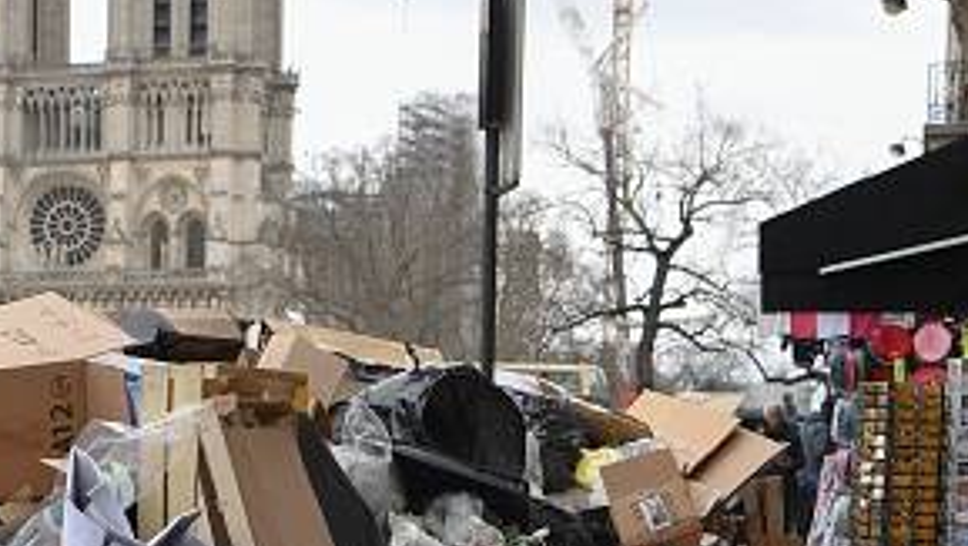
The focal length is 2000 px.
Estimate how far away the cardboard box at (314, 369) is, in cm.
693.8
